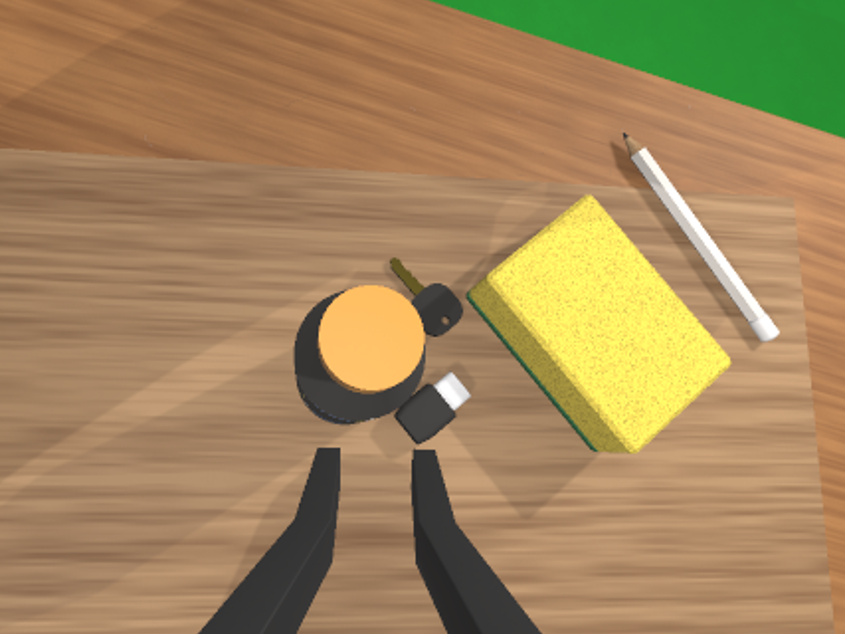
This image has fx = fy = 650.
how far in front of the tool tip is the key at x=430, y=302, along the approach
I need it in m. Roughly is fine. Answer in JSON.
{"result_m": 0.17}
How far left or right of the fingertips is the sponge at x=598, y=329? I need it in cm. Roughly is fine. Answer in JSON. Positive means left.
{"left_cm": -9}
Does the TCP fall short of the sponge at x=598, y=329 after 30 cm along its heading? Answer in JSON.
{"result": false}
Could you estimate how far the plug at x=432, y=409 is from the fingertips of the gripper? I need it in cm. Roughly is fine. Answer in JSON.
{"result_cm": 15}
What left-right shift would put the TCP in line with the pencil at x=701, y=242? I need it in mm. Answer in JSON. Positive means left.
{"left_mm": -161}
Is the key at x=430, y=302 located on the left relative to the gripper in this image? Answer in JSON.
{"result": false}
